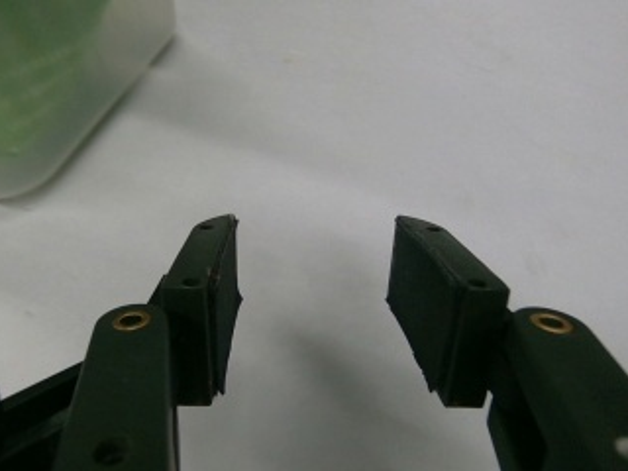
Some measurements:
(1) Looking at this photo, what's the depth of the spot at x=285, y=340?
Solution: 5.2 inches
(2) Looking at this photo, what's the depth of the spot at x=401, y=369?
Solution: 5.1 inches
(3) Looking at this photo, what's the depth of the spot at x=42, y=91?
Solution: 5.4 inches
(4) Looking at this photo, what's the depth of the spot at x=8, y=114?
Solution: 5.0 inches
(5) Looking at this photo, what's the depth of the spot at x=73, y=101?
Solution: 6.0 inches
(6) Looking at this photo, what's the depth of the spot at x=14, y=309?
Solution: 5.2 inches
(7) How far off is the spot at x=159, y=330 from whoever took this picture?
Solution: 2.6 inches
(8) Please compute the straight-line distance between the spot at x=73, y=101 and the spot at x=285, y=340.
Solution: 4.7 inches
